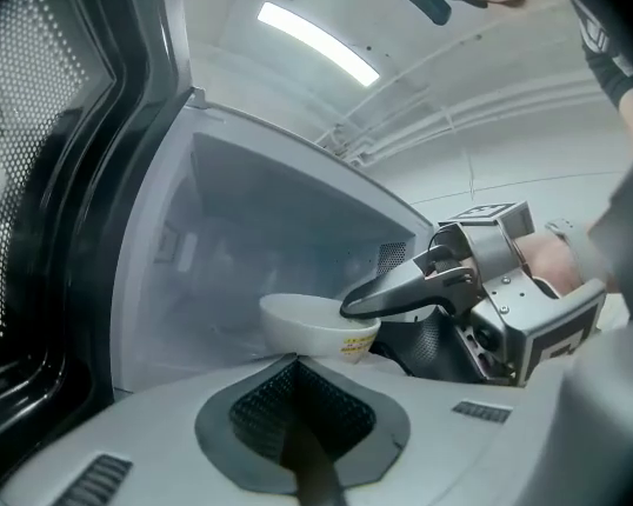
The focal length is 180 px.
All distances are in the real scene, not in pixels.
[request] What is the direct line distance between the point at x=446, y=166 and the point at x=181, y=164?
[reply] 103.5 in
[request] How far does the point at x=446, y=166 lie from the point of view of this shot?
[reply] 72.6 in
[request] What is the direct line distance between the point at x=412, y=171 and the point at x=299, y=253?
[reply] 99.9 in
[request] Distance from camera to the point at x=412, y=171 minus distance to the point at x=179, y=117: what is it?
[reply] 84.5 in
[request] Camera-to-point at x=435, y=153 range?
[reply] 78.2 in
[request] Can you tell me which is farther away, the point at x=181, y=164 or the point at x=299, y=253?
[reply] The point at x=299, y=253
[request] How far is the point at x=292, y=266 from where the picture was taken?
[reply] 16.9 in
